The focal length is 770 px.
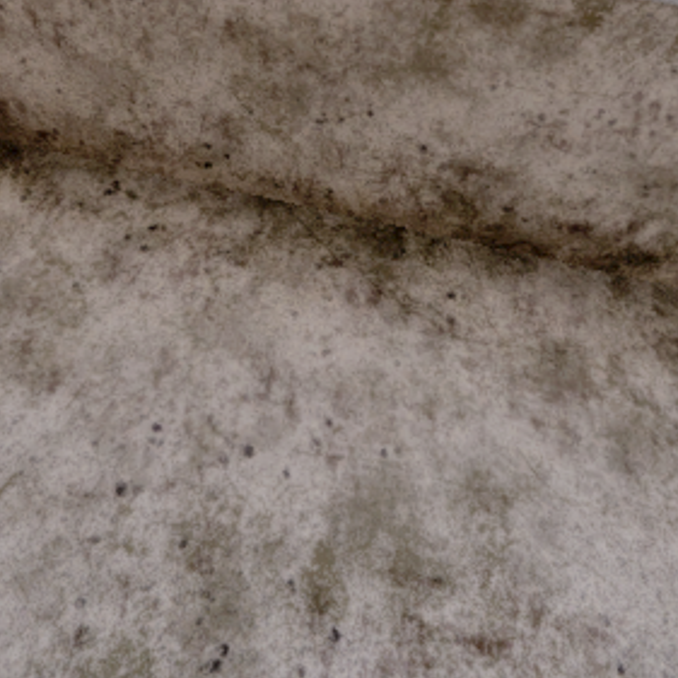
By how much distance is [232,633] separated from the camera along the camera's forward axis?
5.03 feet

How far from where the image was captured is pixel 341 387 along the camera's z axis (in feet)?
6.24

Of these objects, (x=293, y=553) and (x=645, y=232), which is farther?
(x=645, y=232)

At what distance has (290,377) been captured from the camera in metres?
1.90

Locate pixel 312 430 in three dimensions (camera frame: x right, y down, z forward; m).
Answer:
(-0.07, 0.19, 1.82)

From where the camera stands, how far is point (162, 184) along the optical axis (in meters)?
2.24

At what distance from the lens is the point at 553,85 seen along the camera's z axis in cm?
184

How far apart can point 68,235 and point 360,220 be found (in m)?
0.84

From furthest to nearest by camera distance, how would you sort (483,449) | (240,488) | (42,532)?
(483,449) > (240,488) > (42,532)

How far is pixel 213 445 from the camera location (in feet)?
5.76

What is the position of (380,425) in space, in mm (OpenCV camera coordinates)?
(84, 185, 1855)

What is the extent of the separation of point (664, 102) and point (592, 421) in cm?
77

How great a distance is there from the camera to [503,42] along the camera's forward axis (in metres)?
1.77

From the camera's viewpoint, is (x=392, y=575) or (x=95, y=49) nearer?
(x=392, y=575)

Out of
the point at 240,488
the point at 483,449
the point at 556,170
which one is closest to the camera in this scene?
the point at 240,488

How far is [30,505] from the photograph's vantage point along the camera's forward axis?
160 centimetres

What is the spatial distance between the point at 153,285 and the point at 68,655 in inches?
34.8

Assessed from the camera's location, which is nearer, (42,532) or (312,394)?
(42,532)

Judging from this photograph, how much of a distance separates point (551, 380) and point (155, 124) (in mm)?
1261

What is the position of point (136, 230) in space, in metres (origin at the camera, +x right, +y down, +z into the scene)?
(-0.58, -0.31, 2.11)

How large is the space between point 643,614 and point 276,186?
52.9 inches

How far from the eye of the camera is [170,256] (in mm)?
2070

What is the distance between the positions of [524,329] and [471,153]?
479 millimetres
